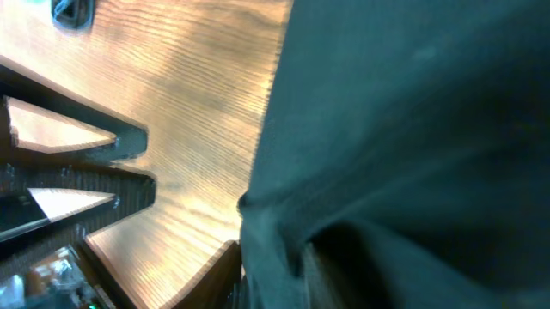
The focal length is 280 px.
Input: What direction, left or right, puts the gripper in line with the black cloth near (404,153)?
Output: right
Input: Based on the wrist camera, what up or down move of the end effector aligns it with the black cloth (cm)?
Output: 1.3 up
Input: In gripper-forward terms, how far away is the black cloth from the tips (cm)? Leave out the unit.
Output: 5.6
